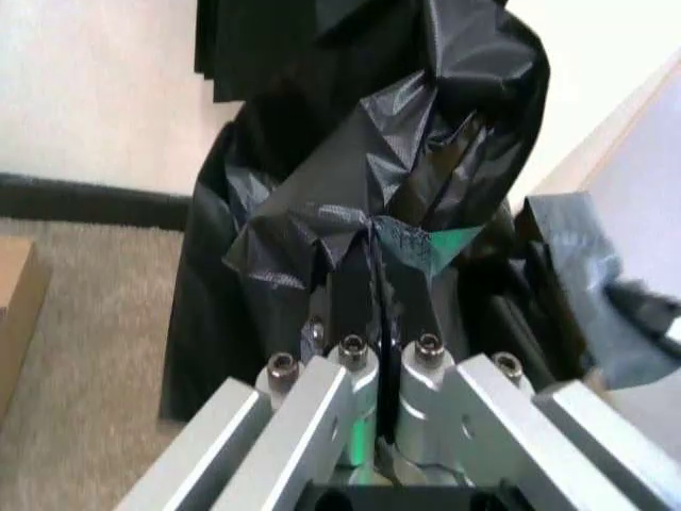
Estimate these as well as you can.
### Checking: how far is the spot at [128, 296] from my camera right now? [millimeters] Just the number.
436

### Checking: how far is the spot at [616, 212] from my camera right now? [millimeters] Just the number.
640

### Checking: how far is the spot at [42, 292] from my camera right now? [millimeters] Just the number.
393

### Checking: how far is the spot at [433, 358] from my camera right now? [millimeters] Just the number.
90

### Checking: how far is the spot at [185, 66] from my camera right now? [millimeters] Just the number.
394

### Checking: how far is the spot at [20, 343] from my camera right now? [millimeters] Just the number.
355

